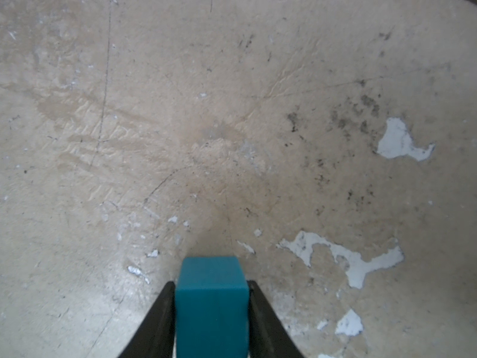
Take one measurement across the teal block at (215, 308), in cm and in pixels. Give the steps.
Real size ≈ 2.8 cm
Opposite edges: (176, 308), (247, 308)
Size in the image = 247 - 176 = 71 px
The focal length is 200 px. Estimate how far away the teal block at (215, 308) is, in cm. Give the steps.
Distance = focal length × real size / size in the image = 200 × 2.8 / 71 = 7.9 cm
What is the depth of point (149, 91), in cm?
10.6
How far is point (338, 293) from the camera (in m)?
0.112
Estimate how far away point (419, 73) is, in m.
0.110
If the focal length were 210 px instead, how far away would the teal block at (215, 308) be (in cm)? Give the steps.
Distance = focal length × real size / size in the image = 210 × 2.8 / 71 = 8.3 cm
